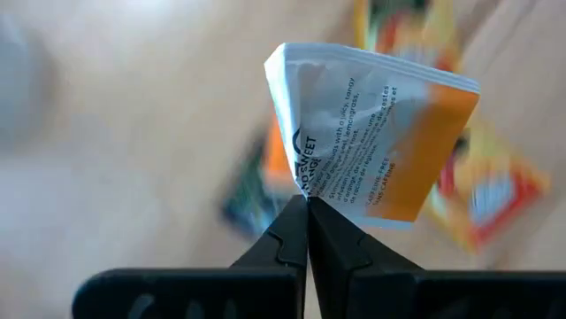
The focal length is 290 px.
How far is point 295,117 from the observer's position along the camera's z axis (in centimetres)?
9.1

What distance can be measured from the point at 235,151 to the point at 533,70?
0.213 metres

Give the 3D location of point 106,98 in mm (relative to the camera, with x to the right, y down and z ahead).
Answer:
(-149, -53, 237)

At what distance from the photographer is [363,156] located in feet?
0.332

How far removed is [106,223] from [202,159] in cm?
9.3

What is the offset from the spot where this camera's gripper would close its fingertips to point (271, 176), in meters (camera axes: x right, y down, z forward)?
(-0.020, -0.008, 0.098)

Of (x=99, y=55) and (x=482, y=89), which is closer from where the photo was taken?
(x=482, y=89)

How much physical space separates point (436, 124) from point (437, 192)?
10.9 centimetres

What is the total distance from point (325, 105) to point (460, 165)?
5.72 inches

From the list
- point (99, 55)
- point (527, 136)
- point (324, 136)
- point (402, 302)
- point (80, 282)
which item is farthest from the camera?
point (99, 55)

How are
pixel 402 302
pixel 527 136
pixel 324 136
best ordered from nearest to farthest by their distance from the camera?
pixel 402 302, pixel 324 136, pixel 527 136

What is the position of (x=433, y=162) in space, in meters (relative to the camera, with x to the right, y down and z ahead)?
(0.056, 0.000, 0.107)

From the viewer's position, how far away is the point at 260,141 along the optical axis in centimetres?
21.3

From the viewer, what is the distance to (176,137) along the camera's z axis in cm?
22.3

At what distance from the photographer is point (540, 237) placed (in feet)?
0.588

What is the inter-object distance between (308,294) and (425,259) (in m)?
0.082

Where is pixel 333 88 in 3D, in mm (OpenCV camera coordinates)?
(15, -23, 88)

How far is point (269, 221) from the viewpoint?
0.203m

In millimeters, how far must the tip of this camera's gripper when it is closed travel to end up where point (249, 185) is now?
106

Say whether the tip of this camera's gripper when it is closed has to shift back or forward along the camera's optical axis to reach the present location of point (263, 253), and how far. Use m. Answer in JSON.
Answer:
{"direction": "back", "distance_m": 0.046}

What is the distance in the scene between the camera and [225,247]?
207mm

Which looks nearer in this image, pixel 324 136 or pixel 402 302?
pixel 402 302

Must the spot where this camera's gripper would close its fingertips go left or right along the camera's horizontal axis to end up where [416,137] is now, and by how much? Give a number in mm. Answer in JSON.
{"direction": "right", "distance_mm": 36}

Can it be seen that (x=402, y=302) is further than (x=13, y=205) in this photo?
No

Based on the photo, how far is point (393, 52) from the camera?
203mm

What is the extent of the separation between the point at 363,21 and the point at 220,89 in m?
0.118

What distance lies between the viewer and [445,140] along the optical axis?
0.337 ft
